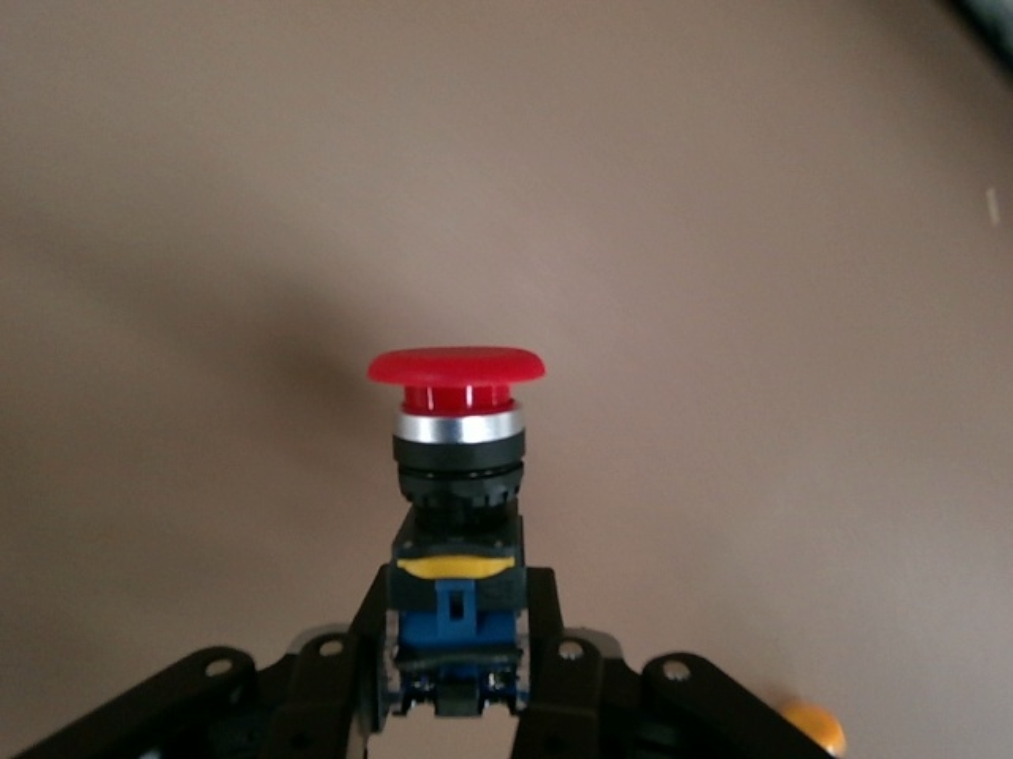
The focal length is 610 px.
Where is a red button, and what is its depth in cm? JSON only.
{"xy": [448, 380], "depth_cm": 12.3}
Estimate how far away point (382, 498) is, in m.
0.34
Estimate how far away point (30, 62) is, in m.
0.27
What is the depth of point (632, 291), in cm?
33.9
